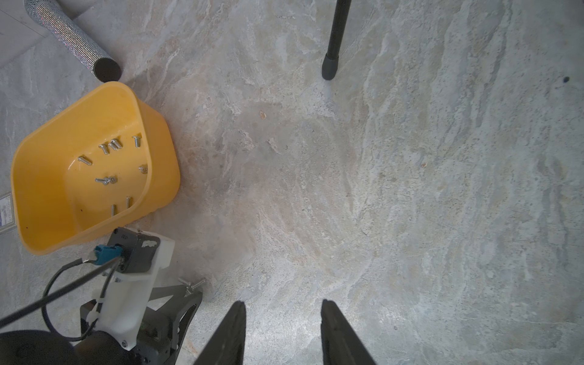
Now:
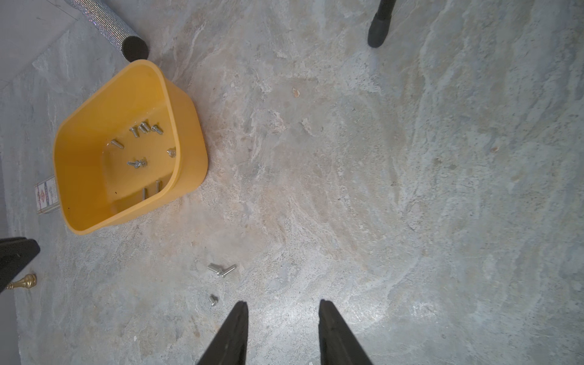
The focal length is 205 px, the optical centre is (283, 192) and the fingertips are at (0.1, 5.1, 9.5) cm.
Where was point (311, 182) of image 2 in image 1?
[278, 195]
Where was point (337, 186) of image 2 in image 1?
[301, 198]
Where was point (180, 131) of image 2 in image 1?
[153, 148]
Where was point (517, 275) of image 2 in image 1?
[447, 268]
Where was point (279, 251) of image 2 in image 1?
[250, 261]
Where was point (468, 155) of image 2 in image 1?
[405, 170]
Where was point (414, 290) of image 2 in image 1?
[369, 288]
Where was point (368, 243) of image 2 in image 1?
[329, 248]
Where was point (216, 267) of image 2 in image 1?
[188, 281]
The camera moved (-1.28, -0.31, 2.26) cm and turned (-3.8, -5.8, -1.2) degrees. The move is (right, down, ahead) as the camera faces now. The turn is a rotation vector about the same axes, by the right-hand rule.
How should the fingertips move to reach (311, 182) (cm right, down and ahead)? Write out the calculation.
Match in image 1: (278, 195)
Lens distortion: small
With the camera's turn undone = (278, 195) rotated by (3.8, 5.8, 1.2) degrees = (299, 181)
Disparity in x = 299 - 311 = -12 px
Pixels from centre = 299 - 283 = 16 px
Depth = (focal length * move right - pixels from centre * move ahead) / disparity = (205 * (-1.28) - 16 * 2.26) / (-12) = (-262.4 - 36.16) / (-12) = -298.56 / (-12) = 24.9 cm
Right of the camera = (x - centre x) * depth / focal length = (311 - 283) * 24.9 / 205 = 3.4 cm
Down from the camera = (y - centre y) * depth / focal length = (182 - 192) * 24.9 / 205 = -1.2 cm
From the fingertips = (right, down, depth) - fingertips = (3.4, -1.2, 24.9) - (0.1, 5.1, 9.5) = (3.3, -6.3, 15.4) cm
Would closing now pinch that exact spot? no
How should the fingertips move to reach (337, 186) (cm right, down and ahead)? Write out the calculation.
Match in image 1: (301, 198)
Lens distortion: small
With the camera's turn undone = (301, 198) rotated by (3.8, 5.8, 1.2) degrees = (322, 185)
Disparity in x = 322 - 337 = -15 px
Pixels from centre = 322 - 283 = 39 px
Depth = (focal length * move right - pixels from centre * move ahead) / disparity = (205 * (-1.28) - 39 * 2.26) / (-15) = (-262.4 - 88.14) / (-15) = -350.54 / (-15) = 23.4 cm
Right of the camera = (x - centre x) * depth / focal length = (337 - 283) * 23.4 / 205 = 6.2 cm
Down from the camera = (y - centre y) * depth / focal length = (186 - 192) * 23.4 / 205 = -0.7 cm
From the fingertips = (right, down, depth) - fingertips = (6.2, -0.7, 23.4) - (0.1, 5.1, 9.5) = (6.1, -5.8, 13.9) cm
Would closing now pinch that exact spot? no
